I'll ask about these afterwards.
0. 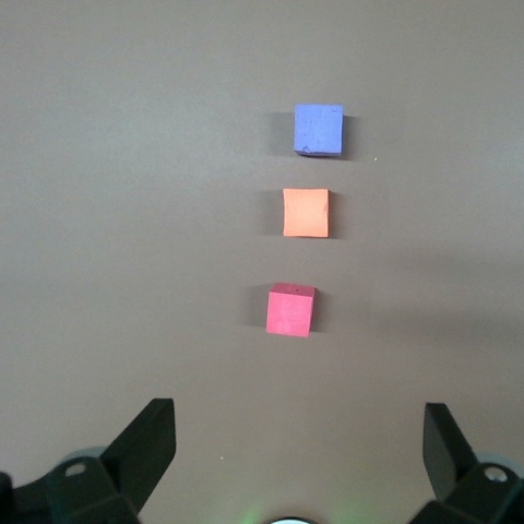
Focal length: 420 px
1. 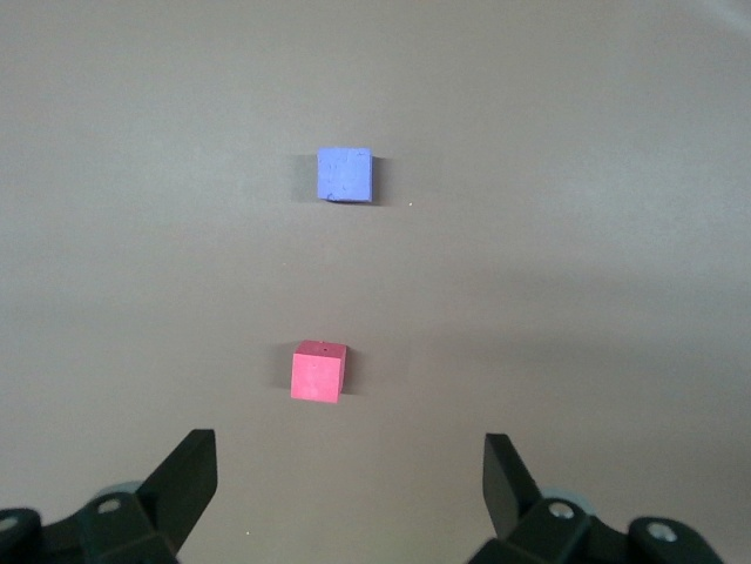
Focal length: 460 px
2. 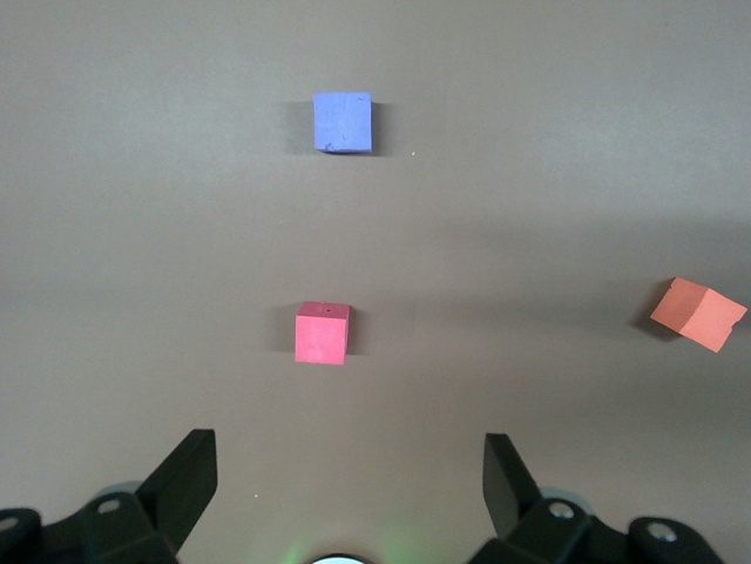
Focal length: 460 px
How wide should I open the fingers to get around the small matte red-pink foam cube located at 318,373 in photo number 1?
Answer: About 6.7 centimetres across.
